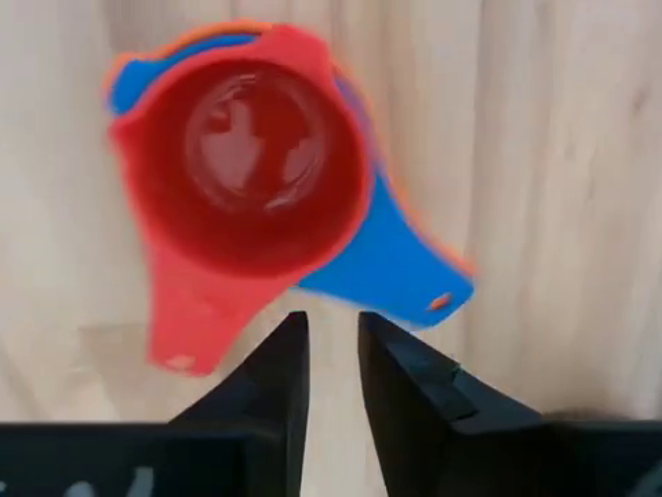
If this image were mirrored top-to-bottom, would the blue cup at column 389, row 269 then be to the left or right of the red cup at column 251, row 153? right
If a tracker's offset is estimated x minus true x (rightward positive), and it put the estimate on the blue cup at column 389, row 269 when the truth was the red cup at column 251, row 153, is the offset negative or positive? positive
